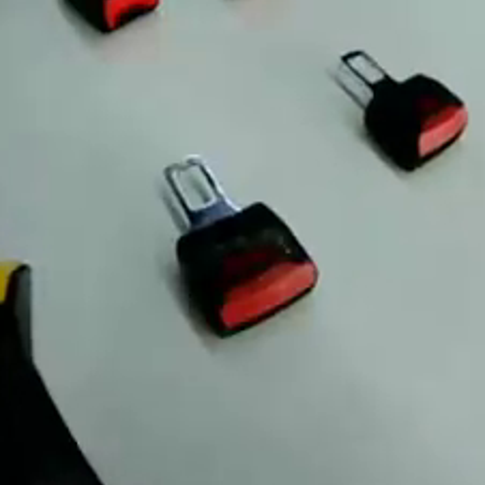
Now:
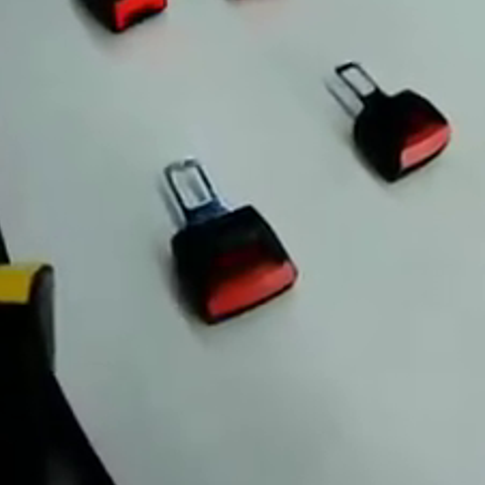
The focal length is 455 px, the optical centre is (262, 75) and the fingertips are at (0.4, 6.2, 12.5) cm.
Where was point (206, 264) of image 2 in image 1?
[216, 270]
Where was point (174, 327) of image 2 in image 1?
[185, 341]
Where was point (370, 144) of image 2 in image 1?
[382, 133]
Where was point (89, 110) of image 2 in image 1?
[80, 112]
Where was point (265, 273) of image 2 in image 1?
[282, 276]
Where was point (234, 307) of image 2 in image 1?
[251, 316]
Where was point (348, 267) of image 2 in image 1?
[371, 261]
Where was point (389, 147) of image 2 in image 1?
[404, 134]
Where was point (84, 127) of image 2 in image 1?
[76, 131]
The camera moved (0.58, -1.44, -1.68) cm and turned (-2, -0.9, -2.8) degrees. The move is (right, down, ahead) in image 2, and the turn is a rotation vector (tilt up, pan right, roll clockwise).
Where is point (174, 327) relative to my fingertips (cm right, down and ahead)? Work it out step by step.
In image 1: (185, 341)
Lens distortion: too large to triangulate
Depth ~ 18.9 cm
Right of the camera ~ -4.2 cm
Down from the camera ~ 12.0 cm
From the fingertips = (right, down, depth) - fingertips = (-4.2, 12.0, 18.9) - (0.4, 6.2, 12.5) = (-4.6, 5.8, 6.4) cm
Between the fingers? no
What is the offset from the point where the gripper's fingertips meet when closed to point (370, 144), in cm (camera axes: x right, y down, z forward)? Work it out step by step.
In image 1: (382, 133)
Lens distortion: small
Corrected for the turn = (382, 133) rotated by (2, 0.9, 2.8) degrees = (387, 123)
Shift in y = 123 - 144 = -21 px
Pixels from centre = 123 - 75 = 48 px
Depth = (focal length * move down - pixels from centre * move ahead) / shift = (455 * (-1.44) - 48 * (-1.68)) / (-21) = (-655.2 - (-80.64)) / (-21) = -574.56 / (-21) = 27.4 cm
Right of the camera ~ 6.6 cm
Down from the camera ~ 4.3 cm
From the fingertips = (right, down, depth) - fingertips = (6.6, 4.3, 27.4) - (0.4, 6.2, 12.5) = (6.2, -1.9, 14.9) cm
Between the fingers? no
